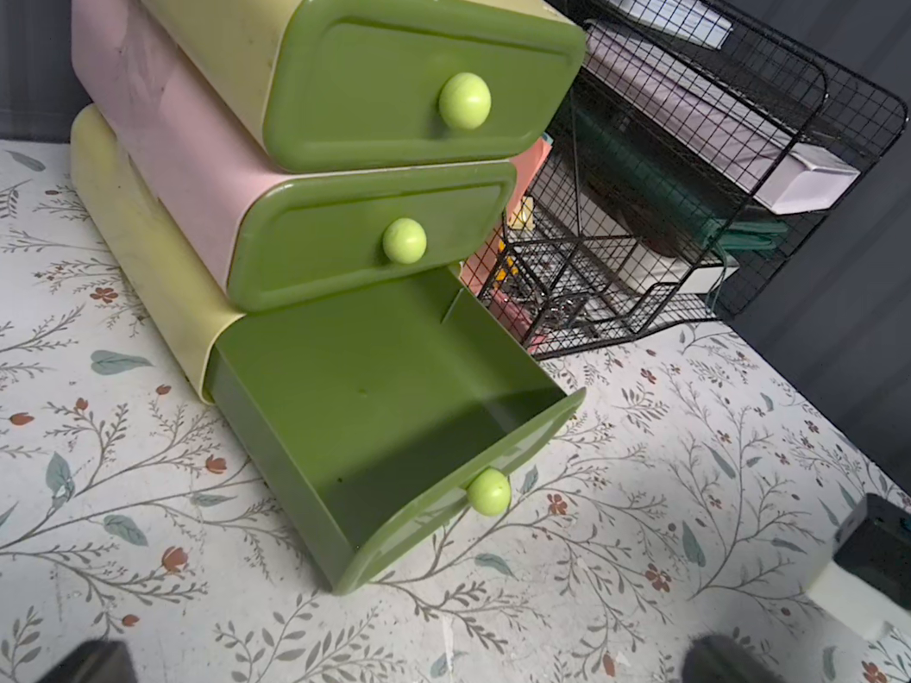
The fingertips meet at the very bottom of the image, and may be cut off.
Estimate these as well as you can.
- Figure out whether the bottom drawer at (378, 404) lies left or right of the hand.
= left
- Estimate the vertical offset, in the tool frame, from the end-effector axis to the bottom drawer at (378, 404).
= 11.8 cm down
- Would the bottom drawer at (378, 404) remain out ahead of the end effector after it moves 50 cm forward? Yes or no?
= no
